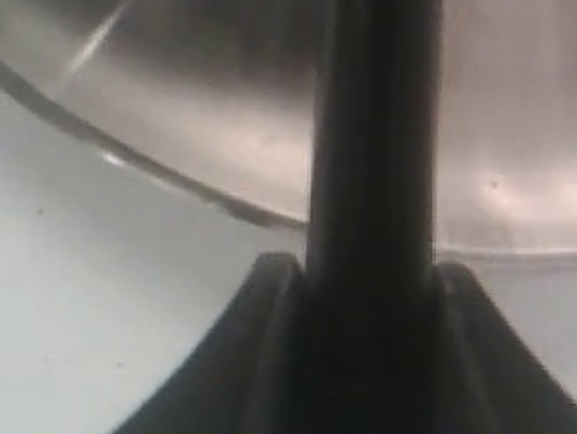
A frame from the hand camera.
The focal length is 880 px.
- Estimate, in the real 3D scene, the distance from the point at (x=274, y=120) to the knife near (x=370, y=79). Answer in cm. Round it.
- 3 cm.
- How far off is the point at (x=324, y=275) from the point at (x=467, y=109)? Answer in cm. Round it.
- 5 cm.
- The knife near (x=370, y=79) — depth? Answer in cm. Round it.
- 11 cm.
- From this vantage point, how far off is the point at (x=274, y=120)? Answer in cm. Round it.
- 14 cm.
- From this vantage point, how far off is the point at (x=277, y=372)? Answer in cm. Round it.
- 9 cm.
